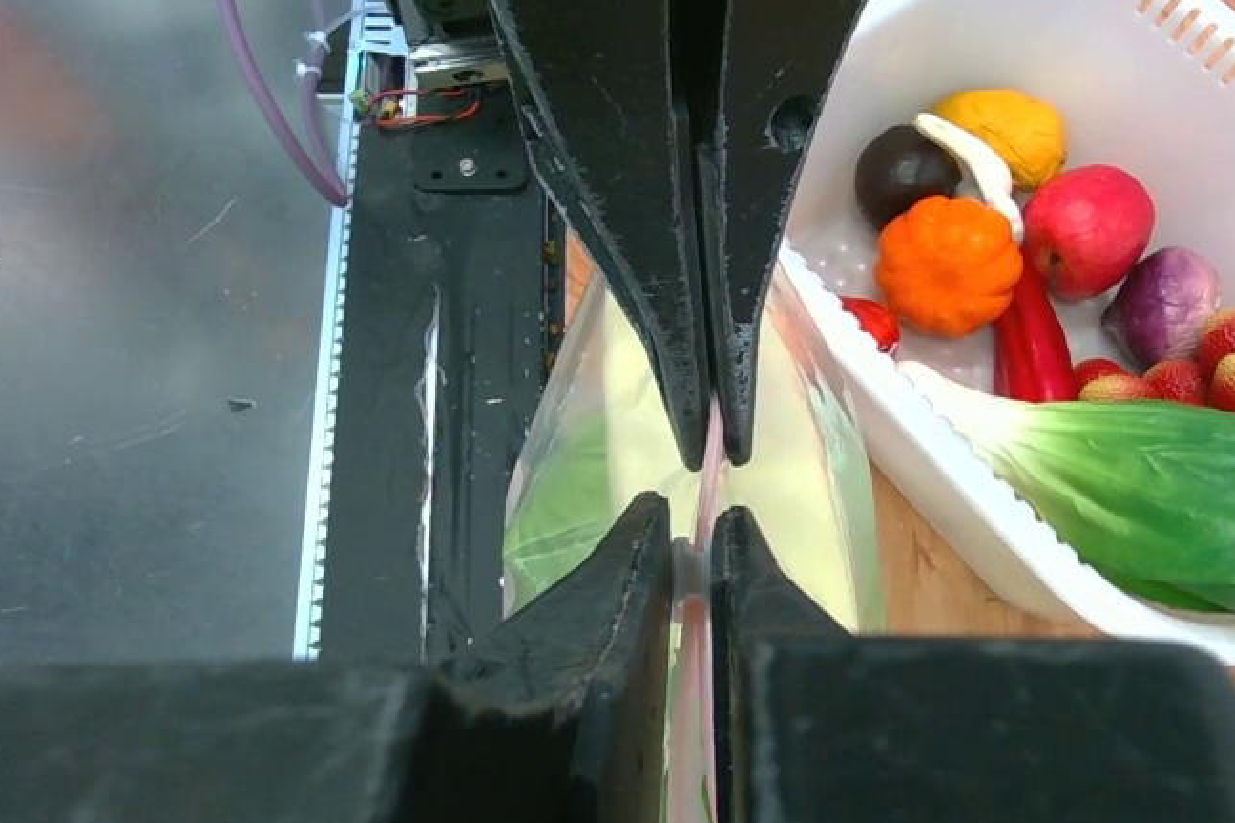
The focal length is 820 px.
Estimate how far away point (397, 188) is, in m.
0.511
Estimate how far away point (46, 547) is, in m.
0.430
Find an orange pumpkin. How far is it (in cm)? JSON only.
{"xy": [949, 264], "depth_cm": 44.9}
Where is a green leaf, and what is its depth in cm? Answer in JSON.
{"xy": [1186, 491], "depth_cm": 33.3}
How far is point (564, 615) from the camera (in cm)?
9.3
